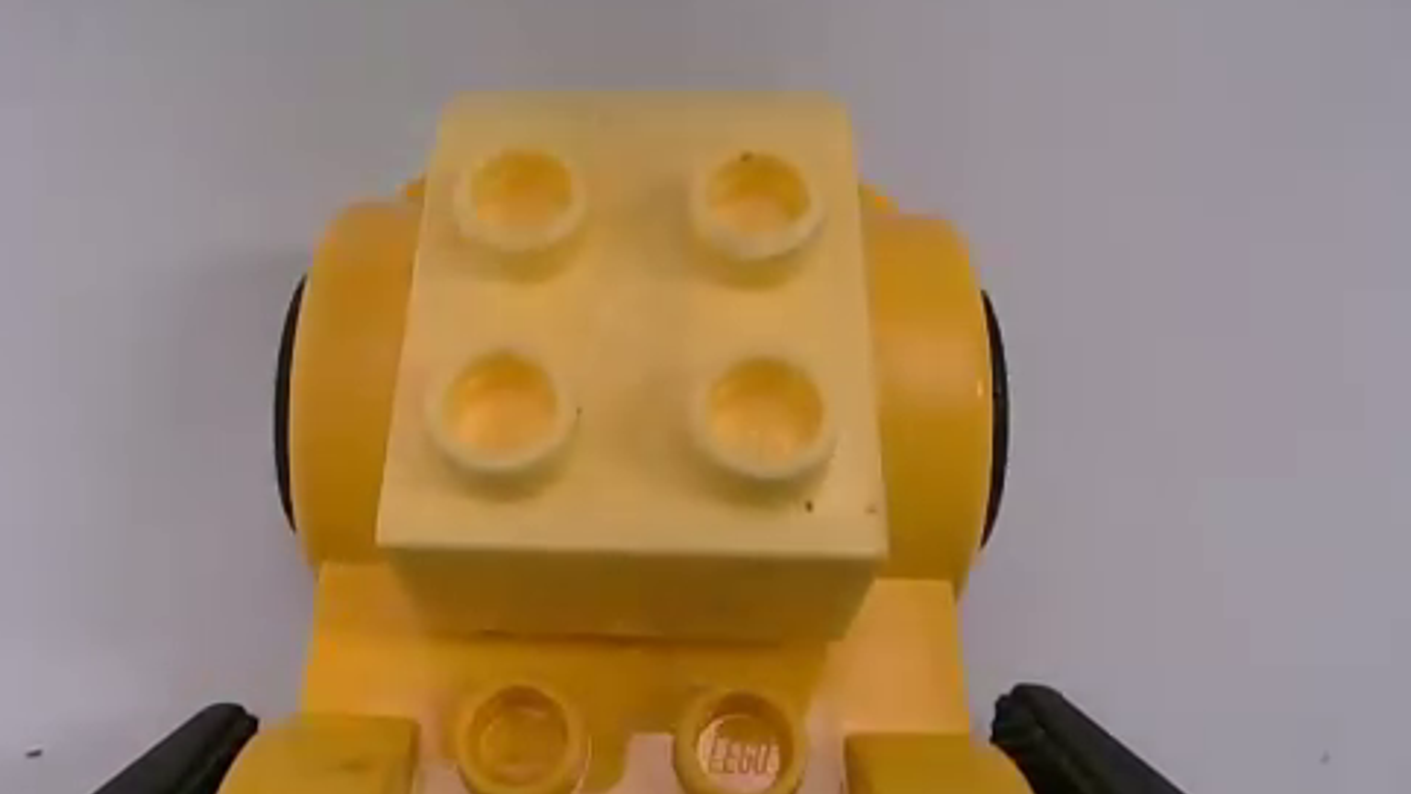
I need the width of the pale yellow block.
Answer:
0.032 m
